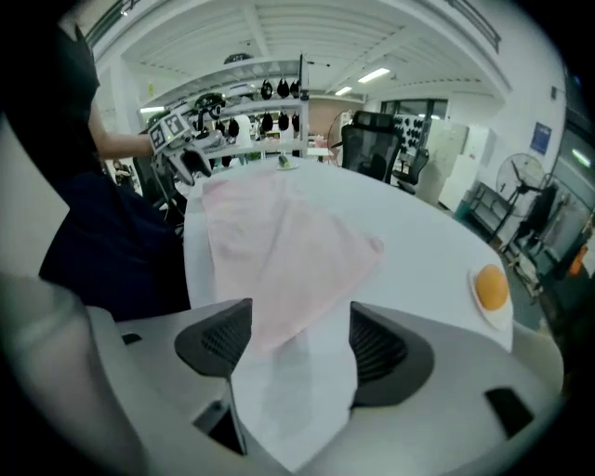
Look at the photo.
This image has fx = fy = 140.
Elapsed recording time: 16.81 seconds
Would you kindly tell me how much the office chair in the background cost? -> I'm sorry, but the photo can't show what the chair cost.
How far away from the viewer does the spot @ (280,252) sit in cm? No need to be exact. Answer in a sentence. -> The spot @ (280,252) has a depth from the camera of 25 centimeters.
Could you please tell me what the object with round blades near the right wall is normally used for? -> It is a fan, normally used to move air and keep people cool.
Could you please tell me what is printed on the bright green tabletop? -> Actually, the tabletop is white.
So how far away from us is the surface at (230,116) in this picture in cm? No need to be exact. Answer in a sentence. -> The estimated depth of the surface at (230,116) from the camera is 137 centimeters.
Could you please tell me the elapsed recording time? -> 16.81 seconds
